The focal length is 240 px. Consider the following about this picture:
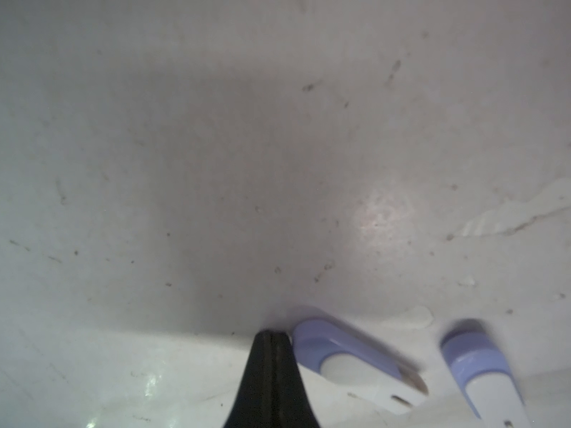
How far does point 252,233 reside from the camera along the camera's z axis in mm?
75

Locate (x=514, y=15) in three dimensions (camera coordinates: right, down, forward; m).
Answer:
(0.048, -0.039, 0.052)

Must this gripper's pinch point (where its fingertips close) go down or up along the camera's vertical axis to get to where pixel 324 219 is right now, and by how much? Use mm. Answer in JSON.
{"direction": "up", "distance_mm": 48}

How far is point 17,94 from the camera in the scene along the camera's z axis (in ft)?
0.188

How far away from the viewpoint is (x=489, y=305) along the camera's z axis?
0.288 feet

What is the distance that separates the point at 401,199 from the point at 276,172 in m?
0.036

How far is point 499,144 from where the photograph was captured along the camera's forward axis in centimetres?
6.4

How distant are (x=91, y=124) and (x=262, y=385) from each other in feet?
0.267

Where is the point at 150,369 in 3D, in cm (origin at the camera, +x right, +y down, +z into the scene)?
(-6.0, 6.4, 10.5)

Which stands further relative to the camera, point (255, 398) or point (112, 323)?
point (112, 323)

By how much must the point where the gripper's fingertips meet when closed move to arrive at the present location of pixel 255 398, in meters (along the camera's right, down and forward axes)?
(-0.004, -0.004, -0.032)

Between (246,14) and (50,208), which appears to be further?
(50,208)

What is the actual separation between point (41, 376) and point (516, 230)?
197 millimetres

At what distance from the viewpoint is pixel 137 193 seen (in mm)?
69

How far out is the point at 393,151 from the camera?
2.54 inches

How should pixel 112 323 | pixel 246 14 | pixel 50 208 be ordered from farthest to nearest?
1. pixel 112 323
2. pixel 50 208
3. pixel 246 14

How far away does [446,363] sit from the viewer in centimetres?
9.6

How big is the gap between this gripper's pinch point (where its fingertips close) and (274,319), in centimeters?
1.3

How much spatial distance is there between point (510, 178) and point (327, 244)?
0.052m

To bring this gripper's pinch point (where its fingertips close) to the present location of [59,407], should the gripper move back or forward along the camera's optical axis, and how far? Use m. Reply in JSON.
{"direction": "forward", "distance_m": 0.023}

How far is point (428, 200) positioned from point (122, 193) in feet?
0.292

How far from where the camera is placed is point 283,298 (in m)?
0.087

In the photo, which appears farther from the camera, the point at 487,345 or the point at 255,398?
the point at 487,345

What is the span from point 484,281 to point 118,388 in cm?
15.8

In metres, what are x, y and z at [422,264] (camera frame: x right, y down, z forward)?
(0.044, 0.015, 0.080)

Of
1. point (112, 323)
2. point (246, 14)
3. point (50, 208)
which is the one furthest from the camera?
point (112, 323)

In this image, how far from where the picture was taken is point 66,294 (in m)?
0.086
